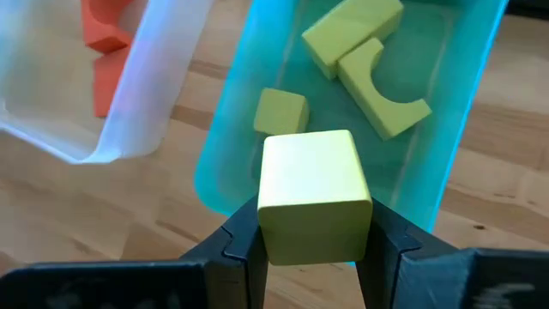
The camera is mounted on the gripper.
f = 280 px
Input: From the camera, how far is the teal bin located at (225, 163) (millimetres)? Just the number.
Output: 187
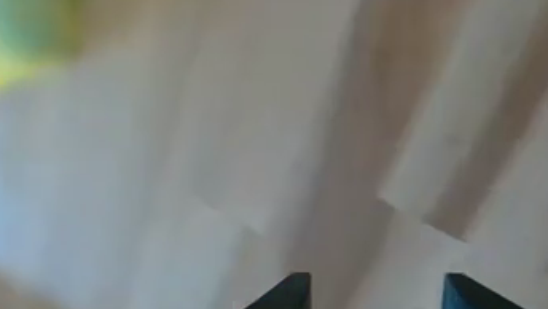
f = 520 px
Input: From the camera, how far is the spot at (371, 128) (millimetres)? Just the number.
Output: 223
